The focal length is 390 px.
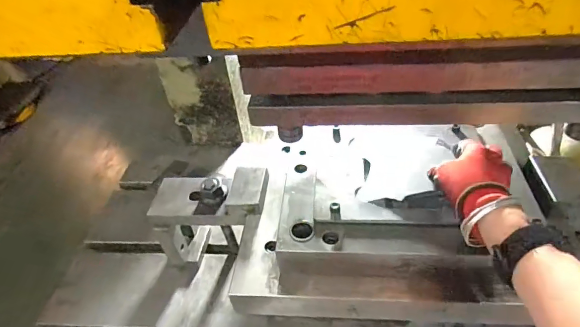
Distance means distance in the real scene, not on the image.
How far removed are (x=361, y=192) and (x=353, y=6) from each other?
1.187ft

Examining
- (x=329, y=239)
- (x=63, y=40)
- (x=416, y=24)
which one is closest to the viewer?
(x=416, y=24)

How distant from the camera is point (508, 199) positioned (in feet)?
1.141

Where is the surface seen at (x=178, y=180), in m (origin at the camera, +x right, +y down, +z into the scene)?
(-0.184, 0.029, 0.643)

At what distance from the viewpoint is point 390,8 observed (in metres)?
0.162

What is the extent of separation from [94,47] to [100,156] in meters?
2.542

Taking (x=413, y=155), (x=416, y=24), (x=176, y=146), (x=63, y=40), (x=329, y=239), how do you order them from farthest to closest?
(x=176, y=146) → (x=413, y=155) → (x=329, y=239) → (x=63, y=40) → (x=416, y=24)

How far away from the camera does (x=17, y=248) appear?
216.7 centimetres

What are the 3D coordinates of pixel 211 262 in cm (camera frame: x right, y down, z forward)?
(-13.6, 17.3, 67.9)

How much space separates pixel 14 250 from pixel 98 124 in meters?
0.880

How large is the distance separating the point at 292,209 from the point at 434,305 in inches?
8.20

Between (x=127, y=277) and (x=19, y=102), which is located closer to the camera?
(x=127, y=277)

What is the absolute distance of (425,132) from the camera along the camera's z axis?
571 millimetres

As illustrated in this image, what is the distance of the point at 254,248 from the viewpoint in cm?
52.1

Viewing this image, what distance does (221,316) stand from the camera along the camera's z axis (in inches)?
23.86

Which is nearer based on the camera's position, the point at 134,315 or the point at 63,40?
the point at 63,40

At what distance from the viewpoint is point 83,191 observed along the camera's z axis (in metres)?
2.396

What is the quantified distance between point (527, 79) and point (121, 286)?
2.167ft

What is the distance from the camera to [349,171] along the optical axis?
21.03 inches

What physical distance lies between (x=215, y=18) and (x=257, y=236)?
399 mm

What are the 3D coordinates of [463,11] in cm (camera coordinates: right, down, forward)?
(7.3, -6.3, 15.9)

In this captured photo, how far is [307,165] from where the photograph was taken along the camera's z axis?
554mm

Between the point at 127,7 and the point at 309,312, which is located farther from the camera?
the point at 309,312
